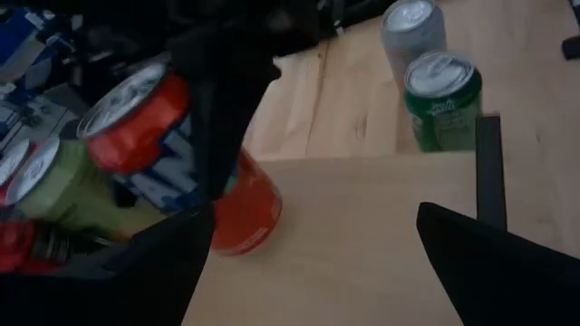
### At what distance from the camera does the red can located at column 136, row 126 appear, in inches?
I'd estimate 5.4 inches.

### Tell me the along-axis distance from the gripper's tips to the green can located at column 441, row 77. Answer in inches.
6.3 inches from the fingertips.

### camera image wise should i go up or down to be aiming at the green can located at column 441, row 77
The answer is up.

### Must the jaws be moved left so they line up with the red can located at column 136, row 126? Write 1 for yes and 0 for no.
1

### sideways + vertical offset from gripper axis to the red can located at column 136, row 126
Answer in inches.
Shift 3.3 inches to the left and 1.0 inches up.

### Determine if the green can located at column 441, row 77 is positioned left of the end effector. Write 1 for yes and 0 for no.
0

